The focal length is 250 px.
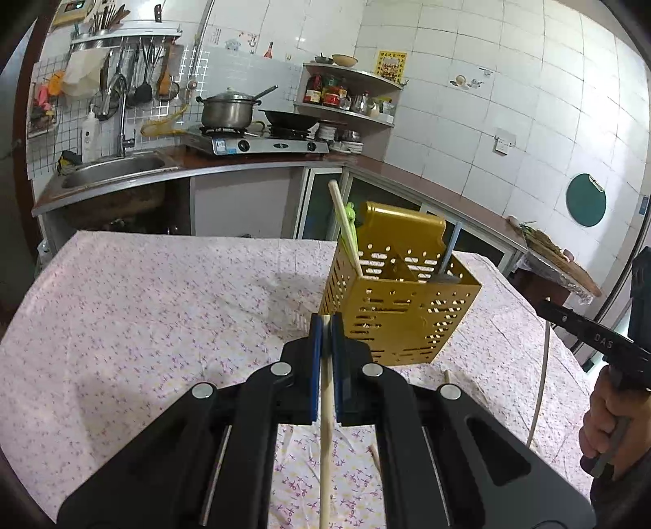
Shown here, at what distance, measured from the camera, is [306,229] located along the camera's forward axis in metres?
1.471

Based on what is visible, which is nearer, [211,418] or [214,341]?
[211,418]

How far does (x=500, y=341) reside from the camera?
344 mm

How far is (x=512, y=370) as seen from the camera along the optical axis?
0.946 feet

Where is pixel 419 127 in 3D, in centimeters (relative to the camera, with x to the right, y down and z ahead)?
(68.1, -95.4, 154.5)

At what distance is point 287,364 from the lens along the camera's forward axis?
0.258ft

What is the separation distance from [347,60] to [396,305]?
1.743 metres

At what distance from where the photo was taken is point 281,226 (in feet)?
4.515

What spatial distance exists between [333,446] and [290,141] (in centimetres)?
121.9

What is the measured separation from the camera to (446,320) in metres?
0.249

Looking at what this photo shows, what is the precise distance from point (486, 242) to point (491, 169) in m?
0.693

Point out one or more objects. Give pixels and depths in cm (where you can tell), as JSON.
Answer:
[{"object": "wok", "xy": [288, 117], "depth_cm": 117.0}, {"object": "sink", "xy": [114, 171]}, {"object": "yellow perforated utensil holder", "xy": [399, 300], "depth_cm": 21.9}, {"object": "table", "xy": [142, 304], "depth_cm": 25.4}, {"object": "pot", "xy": [228, 110], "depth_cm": 89.5}, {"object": "wooden chopstick", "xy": [326, 427]}]

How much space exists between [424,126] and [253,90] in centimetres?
119.1

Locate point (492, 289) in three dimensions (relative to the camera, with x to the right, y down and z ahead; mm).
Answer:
(393, 70, 492)

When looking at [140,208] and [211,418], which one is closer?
[211,418]

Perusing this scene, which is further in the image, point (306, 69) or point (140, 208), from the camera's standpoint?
point (306, 69)

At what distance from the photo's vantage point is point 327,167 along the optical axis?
4.302 feet

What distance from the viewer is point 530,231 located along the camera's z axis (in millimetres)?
1103
